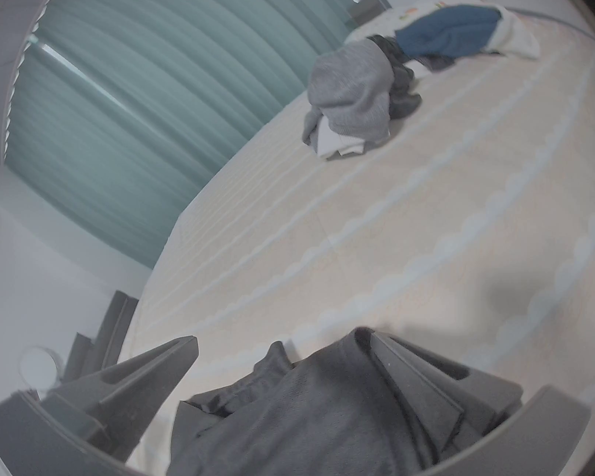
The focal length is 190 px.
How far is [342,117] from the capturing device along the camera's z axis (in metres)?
0.225

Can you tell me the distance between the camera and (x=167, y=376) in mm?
55

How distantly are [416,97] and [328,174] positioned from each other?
0.188 meters

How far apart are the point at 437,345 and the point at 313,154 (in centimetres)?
34.9

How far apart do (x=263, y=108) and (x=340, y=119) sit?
4.120ft

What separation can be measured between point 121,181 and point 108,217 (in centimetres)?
54.6

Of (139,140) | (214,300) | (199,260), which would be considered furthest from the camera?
(139,140)

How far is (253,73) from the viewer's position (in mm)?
1015

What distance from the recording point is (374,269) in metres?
0.156

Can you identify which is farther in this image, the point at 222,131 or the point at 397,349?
the point at 222,131

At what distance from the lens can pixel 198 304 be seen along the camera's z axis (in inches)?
12.52

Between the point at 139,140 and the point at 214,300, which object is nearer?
the point at 214,300

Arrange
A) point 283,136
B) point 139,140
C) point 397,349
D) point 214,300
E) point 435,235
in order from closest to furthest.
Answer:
point 397,349
point 435,235
point 214,300
point 283,136
point 139,140

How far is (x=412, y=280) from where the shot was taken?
0.131 m

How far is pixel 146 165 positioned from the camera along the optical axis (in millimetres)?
1256

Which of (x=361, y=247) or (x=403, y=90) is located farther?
(x=403, y=90)

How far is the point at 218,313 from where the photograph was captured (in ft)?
0.855

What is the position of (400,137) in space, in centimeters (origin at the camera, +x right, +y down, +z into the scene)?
(13.7, -13.2, 22.1)

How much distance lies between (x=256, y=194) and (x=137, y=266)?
2.513 meters

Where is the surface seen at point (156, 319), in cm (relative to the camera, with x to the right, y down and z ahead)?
(-39.9, 23.3, 43.2)

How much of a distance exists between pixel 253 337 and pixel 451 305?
0.616 ft

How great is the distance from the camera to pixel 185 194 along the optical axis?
152.2 cm

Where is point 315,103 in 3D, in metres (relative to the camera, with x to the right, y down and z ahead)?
(0.035, -0.229, 0.287)
